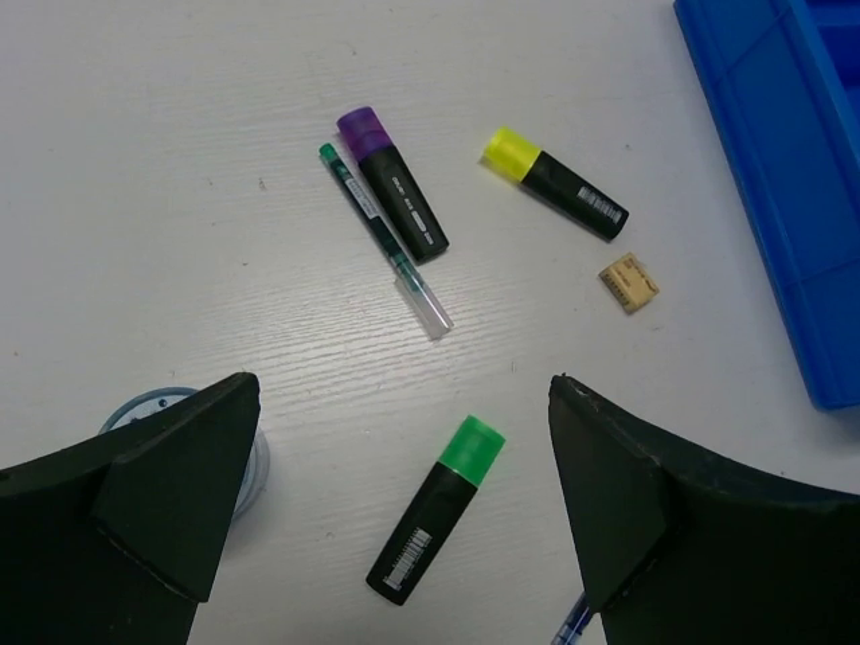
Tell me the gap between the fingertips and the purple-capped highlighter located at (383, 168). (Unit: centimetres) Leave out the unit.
21.1

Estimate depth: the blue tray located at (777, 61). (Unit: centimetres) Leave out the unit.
33.8

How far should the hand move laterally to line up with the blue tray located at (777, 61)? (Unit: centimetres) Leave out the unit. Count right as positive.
23.5

